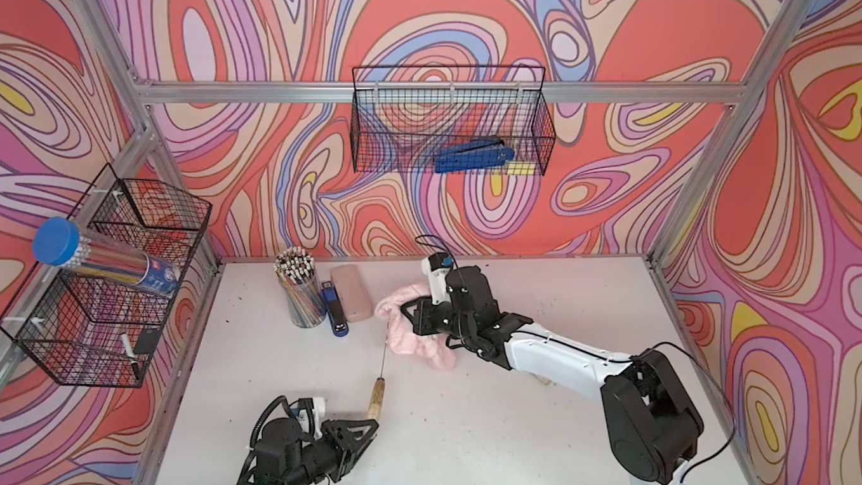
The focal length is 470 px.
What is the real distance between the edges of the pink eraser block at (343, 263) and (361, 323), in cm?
19.3
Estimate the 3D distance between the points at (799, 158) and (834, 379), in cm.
37.6
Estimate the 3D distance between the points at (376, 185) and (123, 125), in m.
0.517
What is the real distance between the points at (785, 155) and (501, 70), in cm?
53.4
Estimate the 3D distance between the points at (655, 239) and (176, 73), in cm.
117.6
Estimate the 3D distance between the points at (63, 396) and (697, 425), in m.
0.919
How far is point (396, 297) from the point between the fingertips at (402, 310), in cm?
3.4
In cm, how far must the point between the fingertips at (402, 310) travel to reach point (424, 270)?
10.8
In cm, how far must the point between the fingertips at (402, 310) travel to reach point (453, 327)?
15.8
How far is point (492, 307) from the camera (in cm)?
74.0
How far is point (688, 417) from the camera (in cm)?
53.9
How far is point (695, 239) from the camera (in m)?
1.109
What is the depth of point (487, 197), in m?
1.126
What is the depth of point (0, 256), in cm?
63.3
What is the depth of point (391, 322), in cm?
90.2
